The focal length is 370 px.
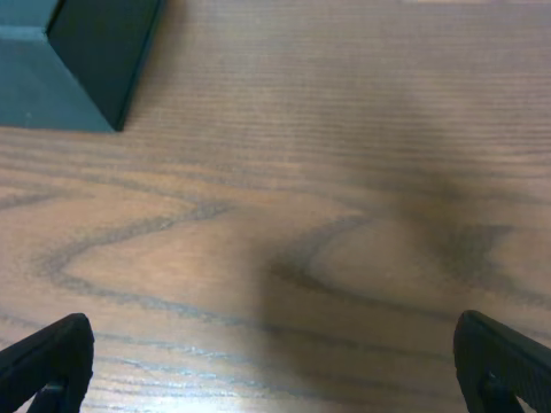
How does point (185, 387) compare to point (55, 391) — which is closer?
point (55, 391)

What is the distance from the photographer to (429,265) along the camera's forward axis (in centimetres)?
20.3

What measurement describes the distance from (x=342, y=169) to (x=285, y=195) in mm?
39

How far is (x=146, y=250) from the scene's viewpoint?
0.700 feet

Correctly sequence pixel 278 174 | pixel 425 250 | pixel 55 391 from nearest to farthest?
pixel 55 391
pixel 425 250
pixel 278 174

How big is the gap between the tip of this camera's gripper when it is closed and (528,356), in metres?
0.056

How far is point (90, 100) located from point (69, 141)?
0.049 m

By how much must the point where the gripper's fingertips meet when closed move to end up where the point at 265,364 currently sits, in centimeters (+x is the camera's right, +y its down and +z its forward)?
(-0.3, 4.5, 9.2)

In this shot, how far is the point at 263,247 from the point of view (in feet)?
0.692

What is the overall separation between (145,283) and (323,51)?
7.75 inches

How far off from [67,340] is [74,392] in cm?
1.4

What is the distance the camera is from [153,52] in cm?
27.3

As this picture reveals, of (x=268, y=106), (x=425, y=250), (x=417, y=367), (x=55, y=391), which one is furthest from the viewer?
(x=268, y=106)

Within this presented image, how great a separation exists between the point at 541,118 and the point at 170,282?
0.247m

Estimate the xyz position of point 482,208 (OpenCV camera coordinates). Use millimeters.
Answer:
(118, 1, 214)

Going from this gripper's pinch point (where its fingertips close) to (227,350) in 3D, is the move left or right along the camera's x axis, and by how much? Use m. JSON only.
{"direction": "left", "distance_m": 0.022}

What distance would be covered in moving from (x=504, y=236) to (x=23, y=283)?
10.70 inches

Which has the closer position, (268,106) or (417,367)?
(417,367)

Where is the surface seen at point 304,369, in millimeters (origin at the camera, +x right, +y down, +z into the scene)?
(14, 81, 185)

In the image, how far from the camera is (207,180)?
0.229m

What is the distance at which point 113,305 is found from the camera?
0.202 metres

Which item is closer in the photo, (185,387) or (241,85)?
(185,387)

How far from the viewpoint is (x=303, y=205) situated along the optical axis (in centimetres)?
22.0

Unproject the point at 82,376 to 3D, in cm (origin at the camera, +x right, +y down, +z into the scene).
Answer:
(-4.9, 4.3, 9.2)

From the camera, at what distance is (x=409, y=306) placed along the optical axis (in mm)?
195

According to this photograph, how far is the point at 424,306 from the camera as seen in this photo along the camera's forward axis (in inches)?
7.65

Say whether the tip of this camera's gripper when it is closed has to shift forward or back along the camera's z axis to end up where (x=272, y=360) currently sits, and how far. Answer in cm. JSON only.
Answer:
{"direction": "forward", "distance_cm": 9.3}
